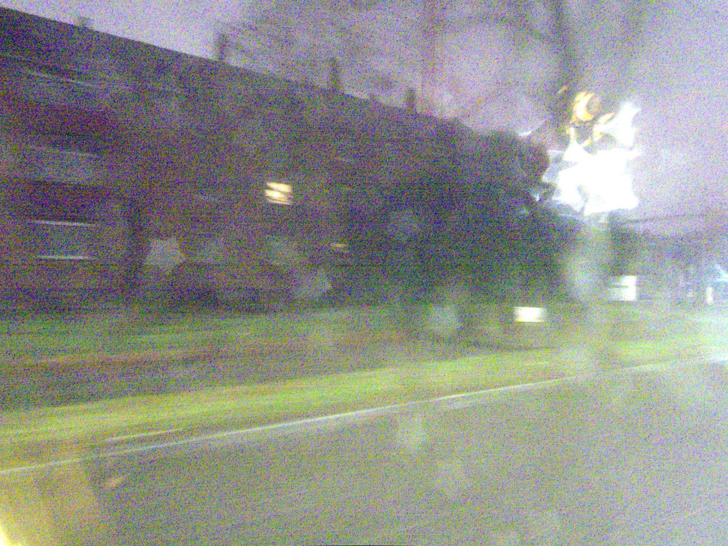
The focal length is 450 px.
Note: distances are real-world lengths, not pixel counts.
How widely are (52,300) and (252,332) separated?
1342 centimetres

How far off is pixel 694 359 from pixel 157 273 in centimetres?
1903

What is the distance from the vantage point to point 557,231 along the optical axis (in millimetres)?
15146

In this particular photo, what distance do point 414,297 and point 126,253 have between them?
506 inches

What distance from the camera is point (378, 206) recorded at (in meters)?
15.0

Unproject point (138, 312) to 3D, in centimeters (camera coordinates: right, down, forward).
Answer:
(-637, 107, 1267)

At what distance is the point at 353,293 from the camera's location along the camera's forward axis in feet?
50.1

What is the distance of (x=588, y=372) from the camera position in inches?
291

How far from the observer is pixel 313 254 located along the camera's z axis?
23.4 metres

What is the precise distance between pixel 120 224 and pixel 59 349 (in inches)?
520

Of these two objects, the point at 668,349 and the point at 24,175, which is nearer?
the point at 668,349

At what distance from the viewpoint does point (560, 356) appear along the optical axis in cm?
763

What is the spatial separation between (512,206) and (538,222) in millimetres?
1192

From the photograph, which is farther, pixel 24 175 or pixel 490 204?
pixel 24 175

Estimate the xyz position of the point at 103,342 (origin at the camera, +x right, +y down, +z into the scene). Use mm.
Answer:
(-4337, 1120, 7477)

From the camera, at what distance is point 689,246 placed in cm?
3528

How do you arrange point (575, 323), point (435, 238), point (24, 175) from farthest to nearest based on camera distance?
point (24, 175) > point (435, 238) > point (575, 323)

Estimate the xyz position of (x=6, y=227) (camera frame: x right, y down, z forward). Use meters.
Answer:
(-13.51, -1.66, 16.97)

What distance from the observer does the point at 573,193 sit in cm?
816

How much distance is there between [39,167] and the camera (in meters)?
17.6

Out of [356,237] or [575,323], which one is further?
[356,237]

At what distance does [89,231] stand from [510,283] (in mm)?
16530

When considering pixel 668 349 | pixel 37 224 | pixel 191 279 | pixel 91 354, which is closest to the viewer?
pixel 91 354
